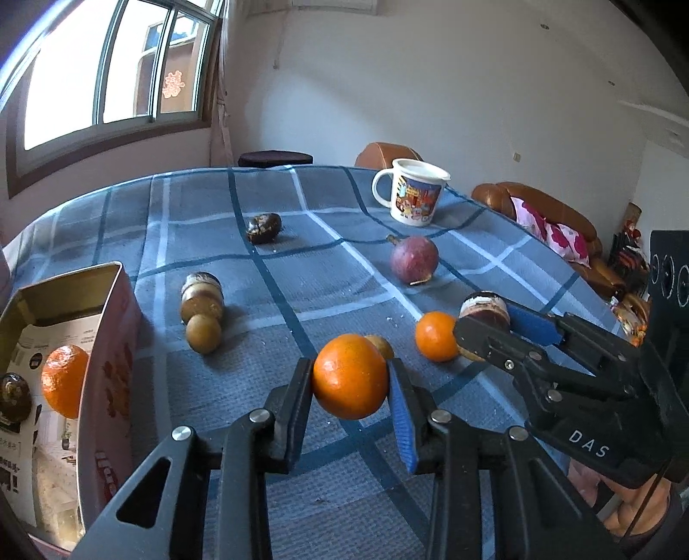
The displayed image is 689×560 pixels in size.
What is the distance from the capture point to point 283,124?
204.5cm

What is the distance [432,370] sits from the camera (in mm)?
180

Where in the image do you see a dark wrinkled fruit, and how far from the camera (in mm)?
(264, 228), 282 mm

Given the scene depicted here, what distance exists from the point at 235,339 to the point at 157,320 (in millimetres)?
74

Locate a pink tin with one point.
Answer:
(106, 345)

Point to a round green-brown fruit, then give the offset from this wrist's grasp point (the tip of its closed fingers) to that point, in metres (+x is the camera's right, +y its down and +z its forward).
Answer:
(203, 334), offset (-0.091, -0.011, 0.021)

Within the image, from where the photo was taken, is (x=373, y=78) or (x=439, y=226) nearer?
(x=439, y=226)

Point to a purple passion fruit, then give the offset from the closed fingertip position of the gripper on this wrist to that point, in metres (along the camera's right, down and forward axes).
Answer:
(414,259), offset (0.065, -0.071, 0.114)

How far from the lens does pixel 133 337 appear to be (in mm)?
143

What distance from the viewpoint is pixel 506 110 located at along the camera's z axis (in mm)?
1799

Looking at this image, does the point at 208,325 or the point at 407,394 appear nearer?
the point at 407,394

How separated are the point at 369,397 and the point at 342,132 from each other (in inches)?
100.07

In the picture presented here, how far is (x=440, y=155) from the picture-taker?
7.186 ft

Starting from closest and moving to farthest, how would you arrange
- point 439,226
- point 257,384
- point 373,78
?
1. point 257,384
2. point 439,226
3. point 373,78

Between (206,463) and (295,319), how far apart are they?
143mm

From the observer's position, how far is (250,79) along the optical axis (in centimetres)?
172.4

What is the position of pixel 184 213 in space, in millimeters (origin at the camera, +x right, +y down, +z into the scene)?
(-219, -113, 296)

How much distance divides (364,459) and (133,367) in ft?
0.52

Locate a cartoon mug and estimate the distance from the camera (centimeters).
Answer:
(414, 191), 38.1 centimeters

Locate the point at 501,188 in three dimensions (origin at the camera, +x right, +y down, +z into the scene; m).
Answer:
(1.498, -1.047, 2.088)

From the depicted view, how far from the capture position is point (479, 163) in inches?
86.30

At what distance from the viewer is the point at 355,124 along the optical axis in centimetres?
205.5
